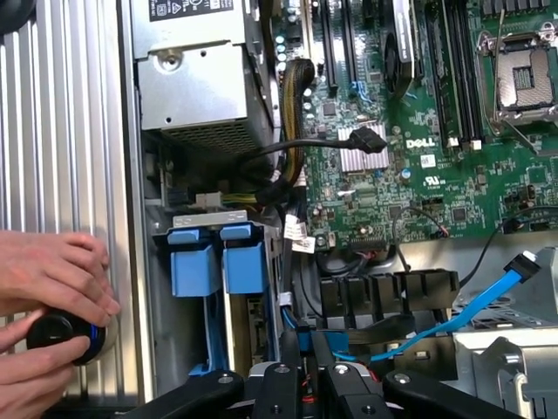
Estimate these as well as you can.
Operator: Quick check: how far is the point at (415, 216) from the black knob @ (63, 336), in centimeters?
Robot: 34.9 cm
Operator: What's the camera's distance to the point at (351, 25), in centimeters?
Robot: 33.3 cm
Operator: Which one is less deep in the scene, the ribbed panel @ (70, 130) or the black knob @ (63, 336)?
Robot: The black knob
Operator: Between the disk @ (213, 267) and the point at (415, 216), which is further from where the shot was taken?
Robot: The point at (415, 216)
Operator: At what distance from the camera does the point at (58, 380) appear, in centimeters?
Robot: 29.1 cm
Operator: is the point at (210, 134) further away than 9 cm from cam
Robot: Yes
